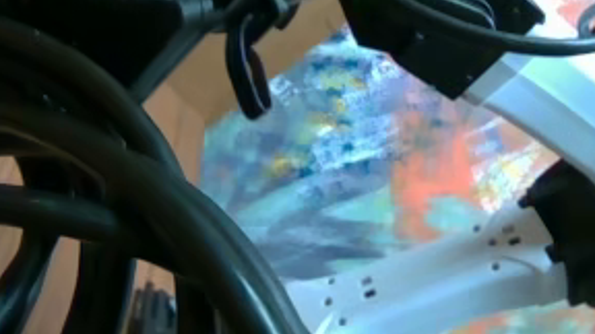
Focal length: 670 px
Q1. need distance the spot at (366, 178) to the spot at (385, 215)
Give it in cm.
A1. 8.2

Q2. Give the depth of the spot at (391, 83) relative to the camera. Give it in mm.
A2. 1015

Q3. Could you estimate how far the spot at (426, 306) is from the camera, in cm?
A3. 44.0

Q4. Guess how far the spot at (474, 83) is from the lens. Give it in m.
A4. 0.311

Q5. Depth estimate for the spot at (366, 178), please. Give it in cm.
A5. 110.8

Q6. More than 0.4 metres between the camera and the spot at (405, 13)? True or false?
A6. false

